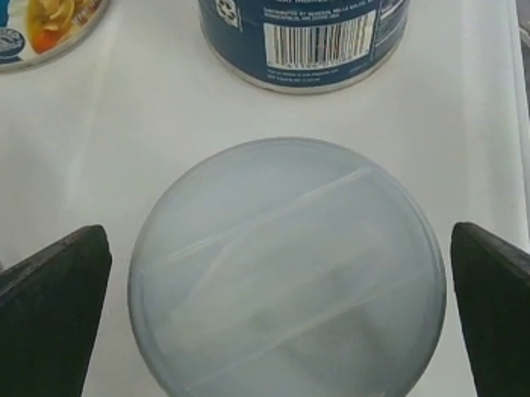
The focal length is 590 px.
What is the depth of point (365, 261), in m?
0.126
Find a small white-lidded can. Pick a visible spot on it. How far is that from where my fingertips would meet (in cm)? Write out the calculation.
Where the fingertips would meet: at (276, 236), depth ~ 14.9 cm
Small white-lidded can: at (288, 290), depth ~ 12.4 cm
Ahead = object depth - fingertip depth = 12.4 - 14.9 = -2.5 cm
Right of the fingertips ~ 0.3 cm
Down from the fingertips ~ 0.8 cm
Distance = sqrt(ahead**2 + right**2 + down**2) = sqrt((-2.5)**2 + 0.3**2 + 0.8**2) = 2.6 cm
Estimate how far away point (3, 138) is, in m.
0.217
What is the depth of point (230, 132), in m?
0.221
